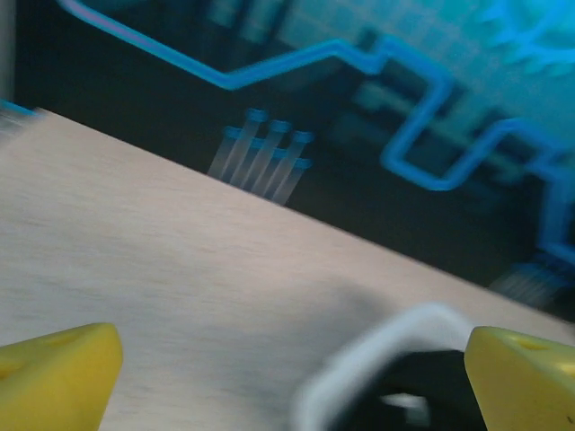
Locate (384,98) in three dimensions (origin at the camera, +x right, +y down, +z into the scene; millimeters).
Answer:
(134, -162, 484)

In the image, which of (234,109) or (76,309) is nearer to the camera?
(76,309)

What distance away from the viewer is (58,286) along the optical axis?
0.31 m

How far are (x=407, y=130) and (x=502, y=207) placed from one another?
239 mm

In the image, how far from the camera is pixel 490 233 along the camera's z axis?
2.065ft

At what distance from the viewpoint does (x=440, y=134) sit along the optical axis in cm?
51.5

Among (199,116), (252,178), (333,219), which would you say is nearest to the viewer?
(199,116)

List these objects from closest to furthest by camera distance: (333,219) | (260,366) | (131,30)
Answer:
(260,366) < (131,30) < (333,219)

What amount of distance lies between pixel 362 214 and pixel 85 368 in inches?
21.61

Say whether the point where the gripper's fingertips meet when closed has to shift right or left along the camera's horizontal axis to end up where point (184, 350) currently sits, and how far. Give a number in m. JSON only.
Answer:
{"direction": "left", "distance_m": 0.097}

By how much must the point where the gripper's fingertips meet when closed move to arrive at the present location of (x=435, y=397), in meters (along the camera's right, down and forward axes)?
(0.120, 0.115, 0.190)

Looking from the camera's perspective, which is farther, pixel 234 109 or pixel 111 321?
pixel 234 109

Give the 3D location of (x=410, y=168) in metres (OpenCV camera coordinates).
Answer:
(0.193, -0.073, 0.548)

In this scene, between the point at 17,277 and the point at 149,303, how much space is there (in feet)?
0.37

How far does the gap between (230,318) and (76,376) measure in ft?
1.01

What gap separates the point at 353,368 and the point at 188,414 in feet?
0.46

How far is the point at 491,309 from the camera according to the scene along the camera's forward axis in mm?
667

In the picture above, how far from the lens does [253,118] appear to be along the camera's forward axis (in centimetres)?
49.7

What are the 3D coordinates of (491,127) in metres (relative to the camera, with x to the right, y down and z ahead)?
(0.301, -0.128, 0.511)

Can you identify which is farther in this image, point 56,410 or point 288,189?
point 288,189

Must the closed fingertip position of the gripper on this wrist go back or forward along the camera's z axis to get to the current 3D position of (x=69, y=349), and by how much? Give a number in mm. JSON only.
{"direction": "back", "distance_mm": 18}

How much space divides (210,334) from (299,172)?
0.949 ft

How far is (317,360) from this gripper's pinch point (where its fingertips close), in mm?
324

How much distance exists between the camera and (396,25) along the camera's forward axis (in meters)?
0.43

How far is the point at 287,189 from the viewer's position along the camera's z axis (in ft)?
1.86

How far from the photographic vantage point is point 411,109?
494mm

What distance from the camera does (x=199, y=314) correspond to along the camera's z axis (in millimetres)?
360
